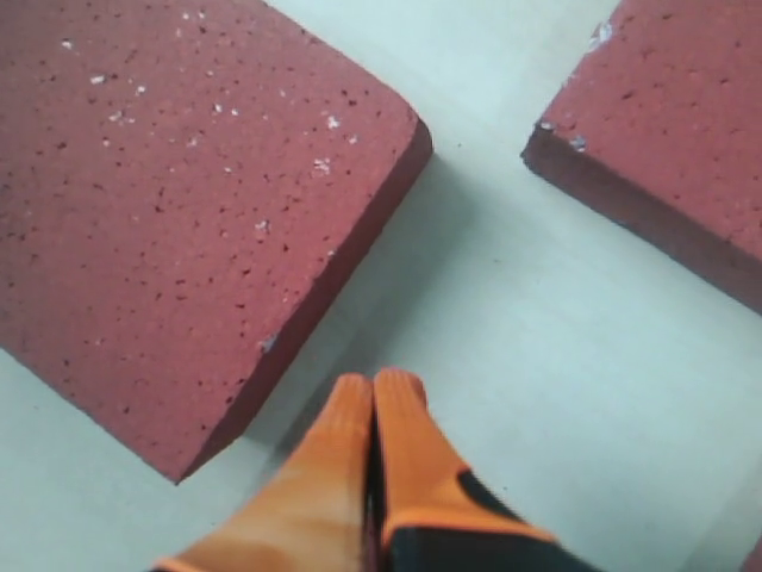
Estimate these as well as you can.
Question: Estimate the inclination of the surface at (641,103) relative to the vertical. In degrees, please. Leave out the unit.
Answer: 89

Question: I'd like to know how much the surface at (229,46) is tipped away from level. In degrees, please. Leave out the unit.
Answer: 2

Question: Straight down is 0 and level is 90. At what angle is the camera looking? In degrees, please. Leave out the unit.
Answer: 7

